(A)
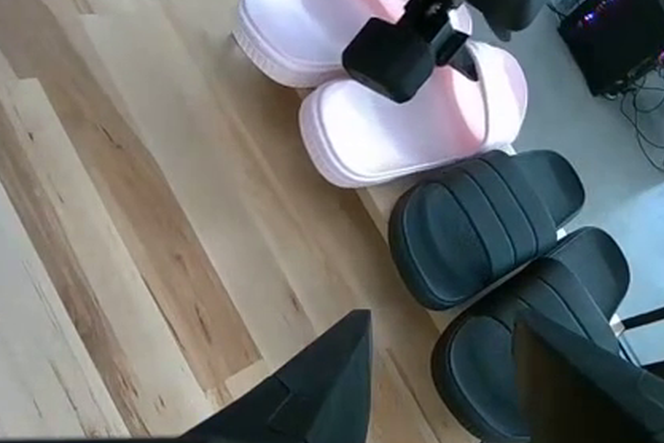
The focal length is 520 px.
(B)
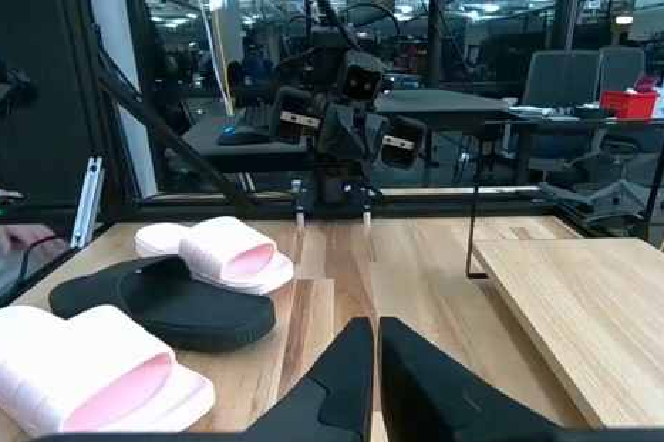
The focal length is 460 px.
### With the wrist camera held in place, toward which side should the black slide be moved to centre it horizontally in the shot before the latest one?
left

